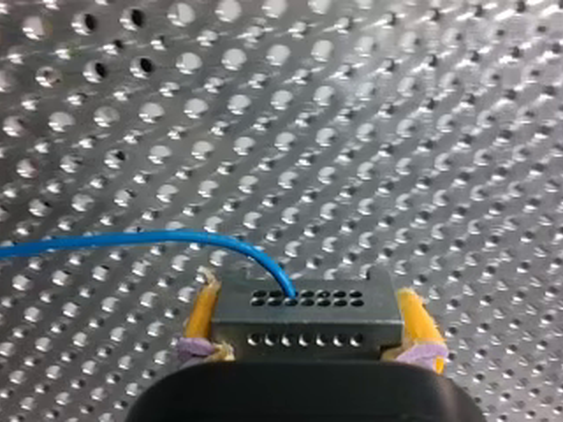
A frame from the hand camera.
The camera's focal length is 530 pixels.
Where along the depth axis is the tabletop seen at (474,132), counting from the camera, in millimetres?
Roughly 262 millimetres from the viewpoint.
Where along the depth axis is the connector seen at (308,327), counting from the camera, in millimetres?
Roughly 113 millimetres from the viewpoint.
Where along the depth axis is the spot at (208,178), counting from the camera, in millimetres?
Roughly 262 millimetres from the viewpoint.
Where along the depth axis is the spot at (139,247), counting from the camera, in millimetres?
Roughly 275 millimetres from the viewpoint.
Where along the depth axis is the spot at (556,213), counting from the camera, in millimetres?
Roughly 285 millimetres from the viewpoint.
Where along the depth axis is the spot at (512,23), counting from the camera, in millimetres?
Roughly 242 millimetres from the viewpoint.
